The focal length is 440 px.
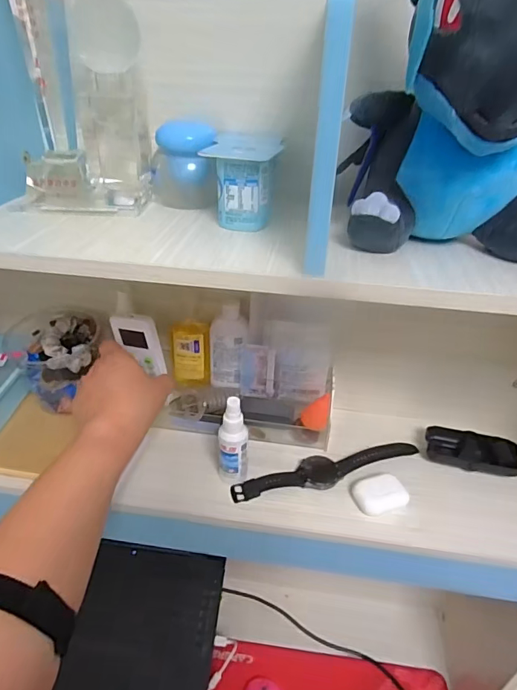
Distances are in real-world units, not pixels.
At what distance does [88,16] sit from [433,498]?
0.582 meters

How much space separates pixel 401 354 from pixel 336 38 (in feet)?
1.831

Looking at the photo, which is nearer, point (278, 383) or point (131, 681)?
point (278, 383)

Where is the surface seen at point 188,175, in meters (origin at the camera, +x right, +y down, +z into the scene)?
(-0.069, -0.168, 0.442)

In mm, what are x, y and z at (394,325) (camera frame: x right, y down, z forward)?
(225, -32, 735)

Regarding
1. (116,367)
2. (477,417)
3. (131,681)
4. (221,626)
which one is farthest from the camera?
(221,626)

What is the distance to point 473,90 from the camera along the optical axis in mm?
251

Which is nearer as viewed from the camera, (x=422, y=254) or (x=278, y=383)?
(x=422, y=254)

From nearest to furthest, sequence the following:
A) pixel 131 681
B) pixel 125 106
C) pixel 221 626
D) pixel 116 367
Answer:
1. pixel 125 106
2. pixel 116 367
3. pixel 131 681
4. pixel 221 626

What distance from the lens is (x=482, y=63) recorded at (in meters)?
0.244

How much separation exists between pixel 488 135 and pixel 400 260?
0.110 metres

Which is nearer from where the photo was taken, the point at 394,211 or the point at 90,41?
the point at 394,211

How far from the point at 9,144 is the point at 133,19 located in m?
0.160

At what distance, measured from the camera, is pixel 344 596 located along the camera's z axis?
2.950 feet

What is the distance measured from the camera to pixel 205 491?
0.524 m

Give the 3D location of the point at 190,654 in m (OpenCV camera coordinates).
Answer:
(-0.117, 0.531, 0.763)

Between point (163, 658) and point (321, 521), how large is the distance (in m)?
0.474

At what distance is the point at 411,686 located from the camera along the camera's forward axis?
0.780 m

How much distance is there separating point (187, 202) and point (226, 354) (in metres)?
0.199

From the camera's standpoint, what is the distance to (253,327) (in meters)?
0.552

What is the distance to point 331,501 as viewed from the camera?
514 millimetres

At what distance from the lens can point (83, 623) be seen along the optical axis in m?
0.735

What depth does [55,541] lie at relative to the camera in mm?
339
